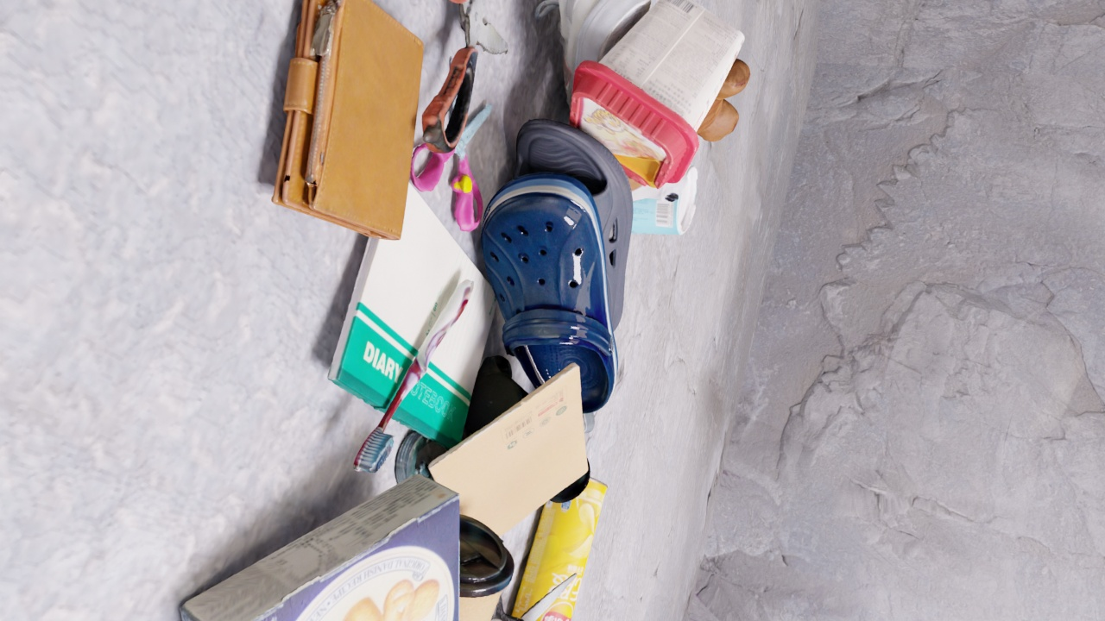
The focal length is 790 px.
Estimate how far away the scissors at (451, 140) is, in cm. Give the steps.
Edge pixels: (473, 46), (460, 229)
Real span across the line of sight ≈ 14.0 cm
Span in pixels = sqrt((473 - 460)^2 + (229 - 46)^2) = 183 px
Distance from the camera = focal length * real span / span in pixels = 790 * 14.0 / 183 = 60.4 cm
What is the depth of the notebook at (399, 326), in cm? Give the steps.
Edge pixels: (423, 198), (364, 402)
Real span across the line of sight ≈ 16.2 cm
Span in pixels = sqrt((423 - 364)^2 + (402 - 198)^2) = 212 px
Distance from the camera = focal length * real span / span in pixels = 790 * 16.2 / 212 = 60.4 cm
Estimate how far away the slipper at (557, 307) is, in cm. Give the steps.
Edge pixels: (555, 174), (584, 412)
Real span across the line of sight ≈ 20.5 cm
Span in pixels = sqrt((584 - 555)^2 + (412 - 174)^2) = 240 px
Distance from the camera = focal length * real span / span in pixels = 790 * 20.5 / 240 = 67.5 cm
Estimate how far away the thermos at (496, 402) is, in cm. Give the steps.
Edge pixels: (480, 367), (580, 494)
Real span across the line of sight ≈ 16.2 cm
Span in pixels = sqrt((580 - 480)^2 + (494 - 367)^2) = 162 px
Distance from the camera = focal length * real span / span in pixels = 790 * 16.2 / 162 = 79.0 cm
